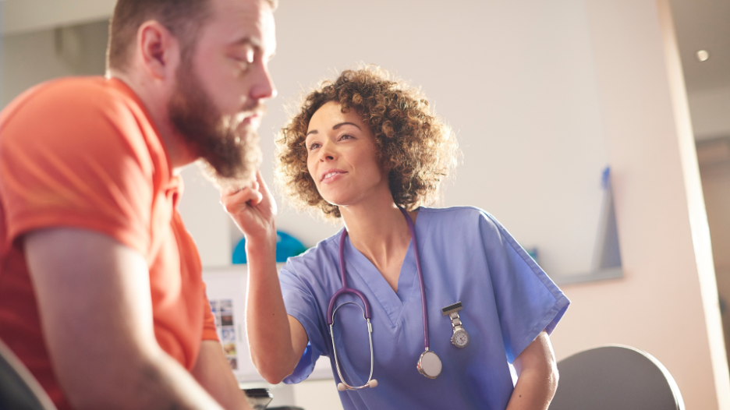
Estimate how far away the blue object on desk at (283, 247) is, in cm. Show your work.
Endpoints: (233, 250), (306, 247)
Real span ≈ 33.2 cm
Apparent span = √((306 - 233)² + (250 - 247)²) = 73 px
Focal length ≈ 490 px
Depth = focal length · real span / apparent span = 490 · 33.2 / 73 = 222.8 cm
